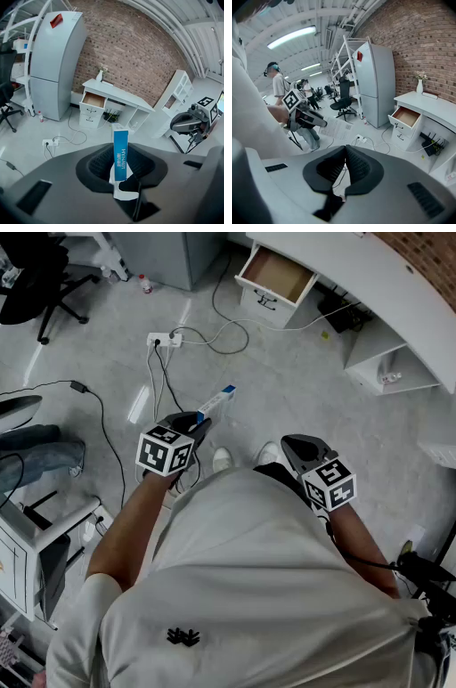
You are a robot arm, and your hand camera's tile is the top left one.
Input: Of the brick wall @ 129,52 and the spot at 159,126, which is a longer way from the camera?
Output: the spot at 159,126
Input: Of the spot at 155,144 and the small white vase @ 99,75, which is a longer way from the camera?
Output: the spot at 155,144
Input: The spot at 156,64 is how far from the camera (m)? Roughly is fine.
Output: approximately 1.29 meters
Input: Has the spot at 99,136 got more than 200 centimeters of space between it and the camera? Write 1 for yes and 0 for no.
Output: 0
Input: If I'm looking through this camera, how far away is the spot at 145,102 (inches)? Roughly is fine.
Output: approximately 56 inches
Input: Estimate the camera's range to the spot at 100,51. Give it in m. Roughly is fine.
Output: approximately 1.08 meters
